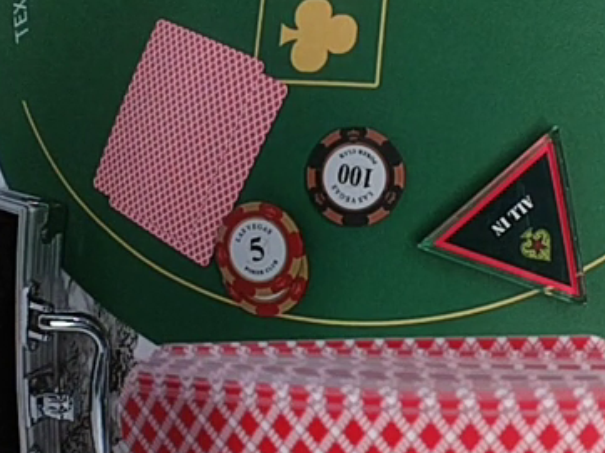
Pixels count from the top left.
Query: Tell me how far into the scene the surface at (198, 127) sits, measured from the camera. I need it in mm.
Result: 249 mm
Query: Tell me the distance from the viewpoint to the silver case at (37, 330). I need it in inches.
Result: 10.2 in
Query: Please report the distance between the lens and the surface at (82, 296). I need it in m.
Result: 0.282 m
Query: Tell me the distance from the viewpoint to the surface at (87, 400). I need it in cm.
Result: 28.9 cm
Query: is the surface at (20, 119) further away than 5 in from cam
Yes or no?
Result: yes
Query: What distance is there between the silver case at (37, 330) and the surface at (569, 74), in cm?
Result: 26.7 cm
